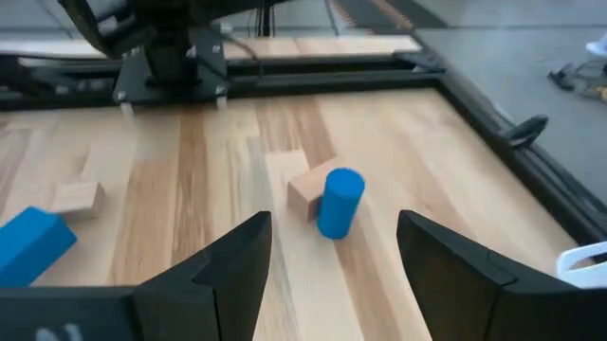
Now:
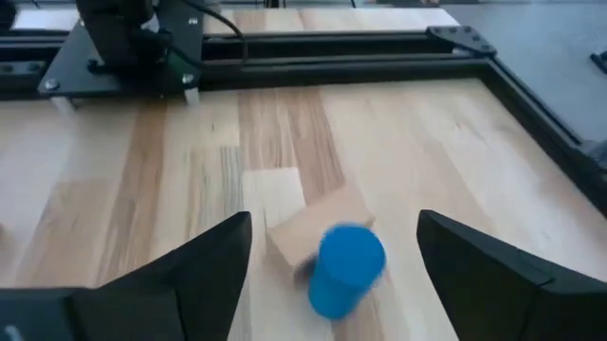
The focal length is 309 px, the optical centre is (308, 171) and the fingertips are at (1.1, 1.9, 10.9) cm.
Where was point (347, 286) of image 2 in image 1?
[345, 200]
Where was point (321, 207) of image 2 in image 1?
[322, 167]
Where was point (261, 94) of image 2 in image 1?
[271, 101]
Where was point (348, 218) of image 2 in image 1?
[342, 166]
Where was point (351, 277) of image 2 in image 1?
[347, 193]
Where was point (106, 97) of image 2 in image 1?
[159, 104]
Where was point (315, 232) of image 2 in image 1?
[320, 179]
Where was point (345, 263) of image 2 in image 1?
[343, 187]
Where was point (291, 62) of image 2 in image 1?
[293, 77]
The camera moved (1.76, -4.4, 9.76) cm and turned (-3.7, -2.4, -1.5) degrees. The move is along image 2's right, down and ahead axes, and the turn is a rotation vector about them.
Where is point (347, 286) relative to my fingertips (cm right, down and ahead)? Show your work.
In image 1: (345, 200)
Lens distortion: small
Without the rotation = (345, 200) rotated by (3.7, 2.4, 1.5) degrees = (358, 181)
Parallax in y = 181 − 286 = -105 px
Pixels from centre = 181 − 171 = 10 px
Depth = (focal length × move down − pixels from centre × move ahead) ÷ parallax = (309 × (-4.4) − 10 × 9.76) ÷ (-105) = (-1359.6 − 97.6) ÷ (-105) = -1457.2 ÷ (-105) = 13.9 cm
Right of the camera = (x − centre x) × depth ÷ focal length = (347 − 308) × 13.9 ÷ 309 = 1.8 cm
Down from the camera = (y − centre y) × depth ÷ focal length = (286 − 171) × 13.9 ÷ 309 = 5.2 cm
Offset = (right, down, depth) − fingertips = (1.8, 5.2, 13.9) − (1.1, 1.9, 10.9) = (0.7, 3.3, 3.0) cm
Between the fingers? no
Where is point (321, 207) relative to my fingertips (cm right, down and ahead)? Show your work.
In image 1: (322, 167)
Lens distortion: small
Without the rotation = (322, 167) rotated by (3.7, 2.4, 1.5) degrees = (335, 147)
Parallax in y = 147 − 207 = -60 px
Pixels from centre = 147 − 171 = -24 px
Depth = (focal length × move down − pixels from centre × move ahead) ÷ parallax = (309 × (-4.4) − (-24) × 9.76) ÷ (-60) = (-1359.6 − (-234.24)) ÷ (-60) = -1125.36 ÷ (-60) = 18.8 cm
Right of the camera = (x − centre x) × depth ÷ focal length = (321 − 308) × 18.8 ÷ 309 = 0.8 cm
Down from the camera = (y − centre y) × depth ÷ focal length = (207 − 171) × 18.8 ÷ 309 = 2.2 cm
Offset = (right, down, depth) − fingertips = (0.8, 2.2, 18.8) − (1.1, 1.9, 10.9) = (-0.3, 0.3, 7.9) cm
Between the fingers? no
